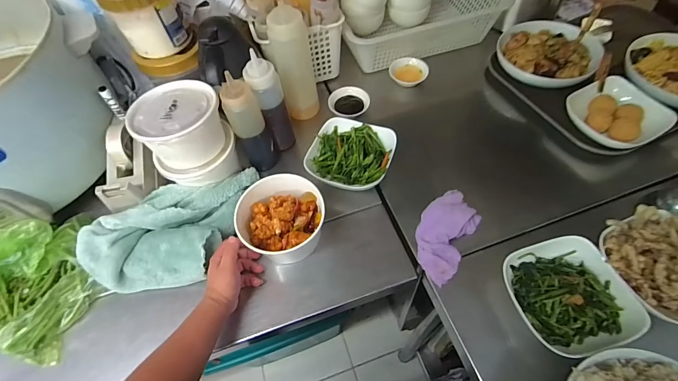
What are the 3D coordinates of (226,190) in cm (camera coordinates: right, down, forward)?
(-18.7, 0.0, 56.7)

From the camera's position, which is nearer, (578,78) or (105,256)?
(105,256)

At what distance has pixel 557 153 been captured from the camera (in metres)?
0.657

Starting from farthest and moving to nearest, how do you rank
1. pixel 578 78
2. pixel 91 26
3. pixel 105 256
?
pixel 578 78 → pixel 91 26 → pixel 105 256

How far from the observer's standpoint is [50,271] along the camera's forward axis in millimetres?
558

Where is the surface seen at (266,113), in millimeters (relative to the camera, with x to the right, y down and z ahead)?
(-130, -138, 612)

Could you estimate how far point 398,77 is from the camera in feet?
2.679

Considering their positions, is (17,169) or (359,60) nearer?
(17,169)

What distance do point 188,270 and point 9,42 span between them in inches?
25.92

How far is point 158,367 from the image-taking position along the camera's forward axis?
1.215ft

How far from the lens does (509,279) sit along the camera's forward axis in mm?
492

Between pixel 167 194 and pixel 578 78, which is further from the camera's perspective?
pixel 578 78

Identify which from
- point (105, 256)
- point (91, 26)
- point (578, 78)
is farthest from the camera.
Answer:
point (578, 78)

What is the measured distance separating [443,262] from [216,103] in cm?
43.4

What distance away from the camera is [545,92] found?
0.697m

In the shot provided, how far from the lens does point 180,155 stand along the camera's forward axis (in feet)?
1.714

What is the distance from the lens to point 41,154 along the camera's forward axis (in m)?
0.570

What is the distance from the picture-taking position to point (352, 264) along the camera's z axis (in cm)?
57.4

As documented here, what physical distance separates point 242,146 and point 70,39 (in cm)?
31.9

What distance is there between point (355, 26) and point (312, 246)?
58.7 cm

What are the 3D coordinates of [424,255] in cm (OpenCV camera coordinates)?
(13.6, 10.4, 54.3)

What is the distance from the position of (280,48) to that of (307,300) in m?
0.438

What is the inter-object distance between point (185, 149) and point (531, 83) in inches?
26.93
